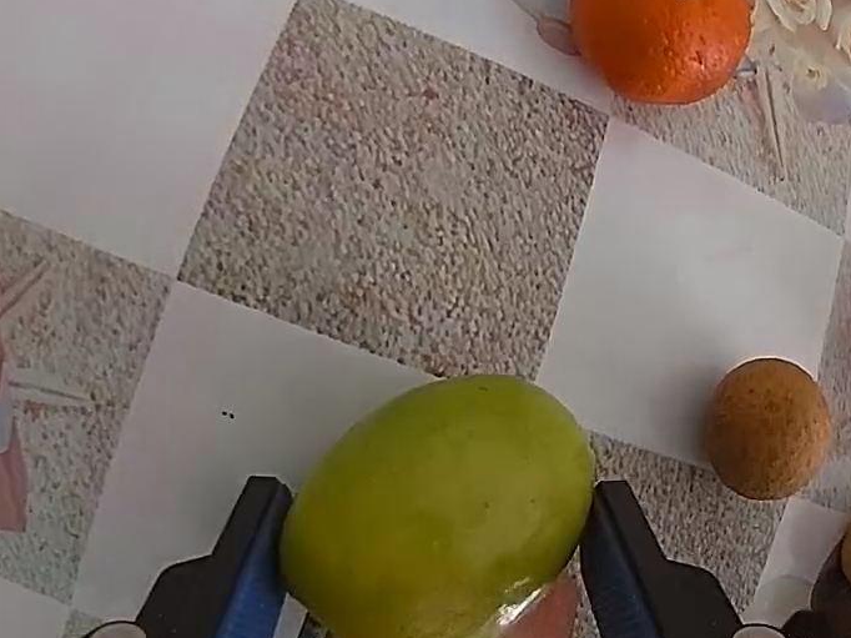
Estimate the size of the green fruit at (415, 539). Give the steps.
True size ≈ 4.7 cm
Edges: (328, 627), (556, 399)
Apparent size = √((556 − 328)² + (627 − 399)²) = 322 px
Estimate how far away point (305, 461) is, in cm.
12.8
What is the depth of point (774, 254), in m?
0.16
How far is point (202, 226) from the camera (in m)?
0.13
